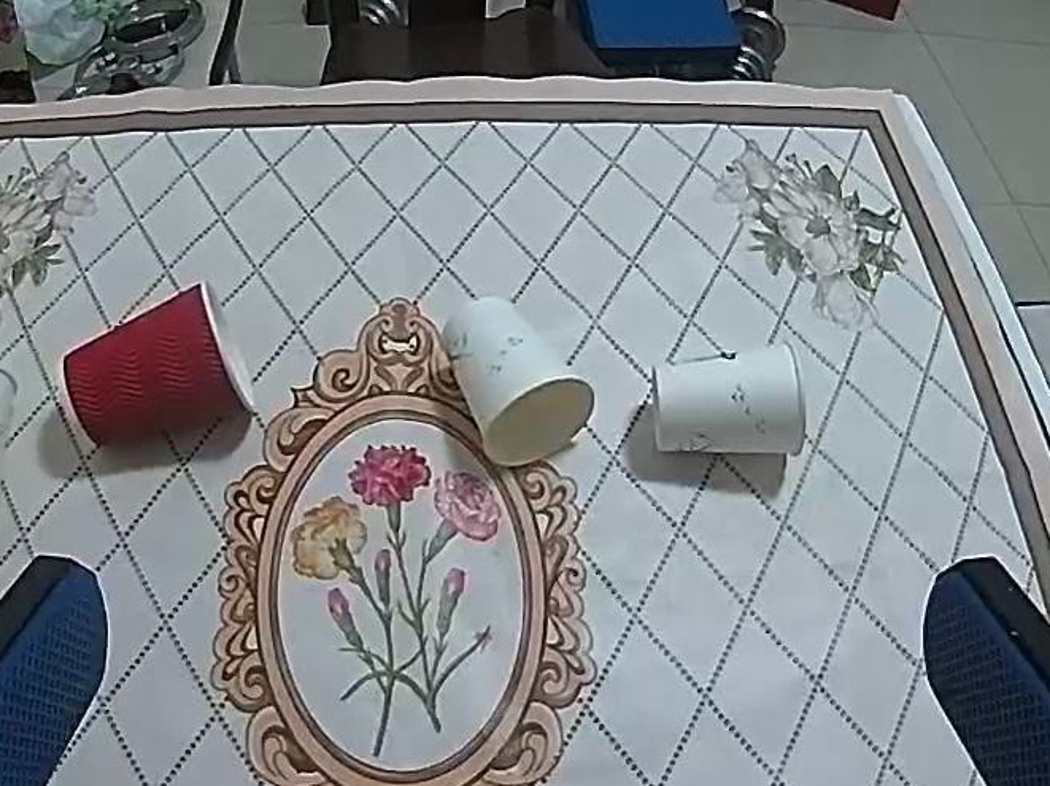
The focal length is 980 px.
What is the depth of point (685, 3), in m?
1.79
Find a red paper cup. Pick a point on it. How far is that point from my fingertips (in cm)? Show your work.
Where the fingertips would meet: pixel (523, 555), depth: about 12.9 cm
Red paper cup: pixel (165, 370), depth: about 55.1 cm
Forward = object depth - fingertip depth = 55.1 - 12.9 = 42.2 cm
Right of the fingertips: about -20.7 cm
Down from the fingertips: about 1.4 cm
Total distance = sqrt(forward^2 + right^2 + down^2) = sqrt(42.2^2 + (-20.7)^2 + 1.4^2) = 47.0 cm
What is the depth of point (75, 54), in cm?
128.3
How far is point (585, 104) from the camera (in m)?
0.82
